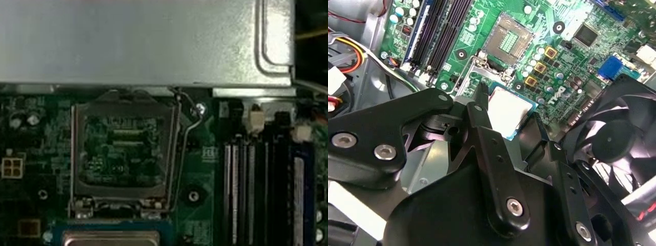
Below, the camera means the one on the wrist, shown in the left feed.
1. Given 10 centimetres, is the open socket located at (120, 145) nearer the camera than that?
no
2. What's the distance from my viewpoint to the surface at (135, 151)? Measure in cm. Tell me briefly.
Roughly 25.2 centimetres from the viewpoint.
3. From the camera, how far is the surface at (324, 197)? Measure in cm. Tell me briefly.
I'd estimate 26.3 centimetres.
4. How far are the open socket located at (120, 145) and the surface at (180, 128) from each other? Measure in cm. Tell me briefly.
Approximately 3.1 centimetres.
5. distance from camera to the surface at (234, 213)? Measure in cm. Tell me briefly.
I'd say 26.1 centimetres.
